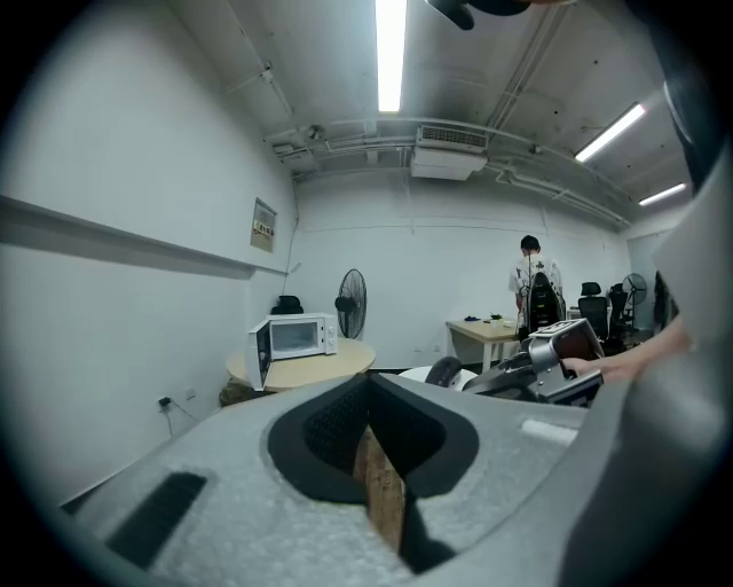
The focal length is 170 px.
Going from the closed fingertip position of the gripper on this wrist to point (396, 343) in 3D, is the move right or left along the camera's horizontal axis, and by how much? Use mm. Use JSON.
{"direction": "right", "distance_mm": 415}

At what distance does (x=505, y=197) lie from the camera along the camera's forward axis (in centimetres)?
234.7

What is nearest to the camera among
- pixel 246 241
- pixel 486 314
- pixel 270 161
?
pixel 246 241

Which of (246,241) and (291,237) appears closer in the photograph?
(246,241)

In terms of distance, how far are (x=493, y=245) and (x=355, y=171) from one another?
8.100ft

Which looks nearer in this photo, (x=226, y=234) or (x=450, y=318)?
(x=226, y=234)

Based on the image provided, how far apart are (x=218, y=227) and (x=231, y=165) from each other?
0.639m

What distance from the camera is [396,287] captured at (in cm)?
240.8

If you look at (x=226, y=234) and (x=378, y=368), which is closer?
(x=226, y=234)

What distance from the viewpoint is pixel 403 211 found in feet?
8.034

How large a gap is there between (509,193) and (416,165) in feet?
6.185

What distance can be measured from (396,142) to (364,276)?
191.3 centimetres

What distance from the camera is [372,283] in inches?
95.48

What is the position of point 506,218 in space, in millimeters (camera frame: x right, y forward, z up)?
(2367, 2345, 1213)

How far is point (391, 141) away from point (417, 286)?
2028 millimetres

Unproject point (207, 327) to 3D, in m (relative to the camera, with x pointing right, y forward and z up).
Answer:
(-1.393, 1.186, -0.328)

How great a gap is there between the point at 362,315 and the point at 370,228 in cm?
126.6

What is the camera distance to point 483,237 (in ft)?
7.765

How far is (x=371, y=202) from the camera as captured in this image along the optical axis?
2478mm

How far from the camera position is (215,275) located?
4.245 ft

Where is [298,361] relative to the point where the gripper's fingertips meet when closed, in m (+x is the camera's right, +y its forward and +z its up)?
(-0.421, 0.851, -0.380)

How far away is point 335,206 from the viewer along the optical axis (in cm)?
251.0

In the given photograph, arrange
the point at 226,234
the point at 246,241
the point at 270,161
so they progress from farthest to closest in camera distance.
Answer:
1. the point at 270,161
2. the point at 246,241
3. the point at 226,234

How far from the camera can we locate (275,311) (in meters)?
2.032

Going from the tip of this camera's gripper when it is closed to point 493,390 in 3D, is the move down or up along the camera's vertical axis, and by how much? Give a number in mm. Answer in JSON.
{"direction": "down", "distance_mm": 76}

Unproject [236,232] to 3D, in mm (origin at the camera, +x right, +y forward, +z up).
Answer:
(-1242, 1379, 551)

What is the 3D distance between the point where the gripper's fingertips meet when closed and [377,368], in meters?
2.516
